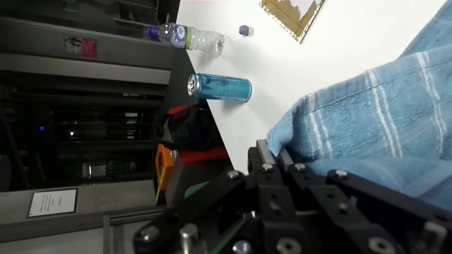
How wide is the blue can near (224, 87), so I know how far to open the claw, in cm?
6 centimeters
